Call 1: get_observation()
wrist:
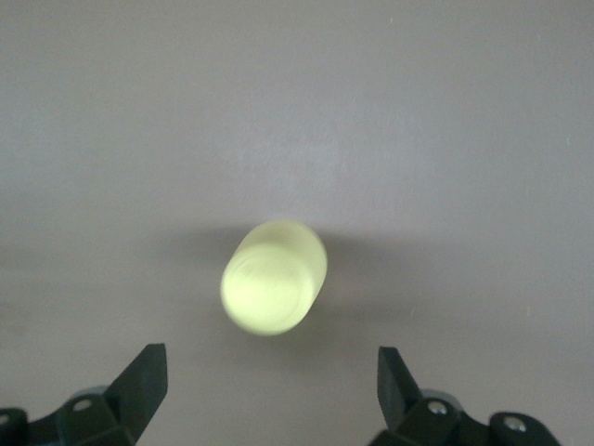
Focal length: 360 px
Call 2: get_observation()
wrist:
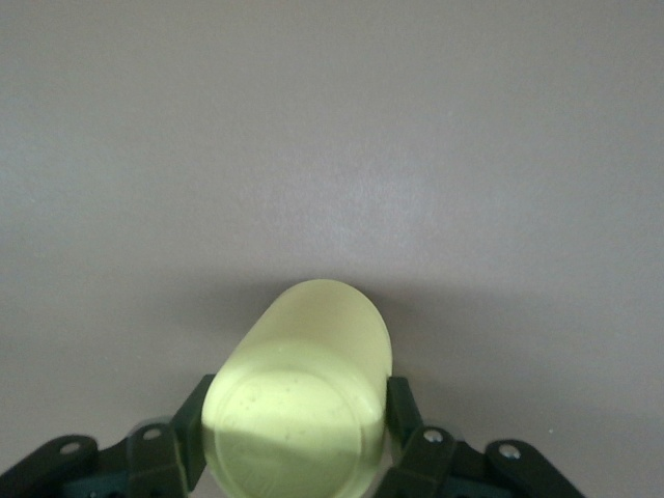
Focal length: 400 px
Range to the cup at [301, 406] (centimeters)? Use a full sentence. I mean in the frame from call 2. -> Seen from the camera, the cup at [301, 406] lies at a depth of 11.8 cm.
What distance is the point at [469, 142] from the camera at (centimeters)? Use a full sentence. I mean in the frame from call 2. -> Relative to the camera, the point at [469, 142] sits at a depth of 19.9 cm.
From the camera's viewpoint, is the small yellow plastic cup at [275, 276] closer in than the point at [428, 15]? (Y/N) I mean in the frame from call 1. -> Y
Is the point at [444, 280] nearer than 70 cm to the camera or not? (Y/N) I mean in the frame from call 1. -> Y
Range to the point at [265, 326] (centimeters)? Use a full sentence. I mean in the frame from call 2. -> The distance from the camera to the point at [265, 326] is 14.7 cm.
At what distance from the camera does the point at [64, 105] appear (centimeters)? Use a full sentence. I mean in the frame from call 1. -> Looking through the camera, the point at [64, 105] is about 29.8 cm away.
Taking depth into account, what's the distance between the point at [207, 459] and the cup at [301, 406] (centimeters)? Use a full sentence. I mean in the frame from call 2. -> The cup at [301, 406] lies at a distance from the point at [207, 459] of about 3.6 cm.
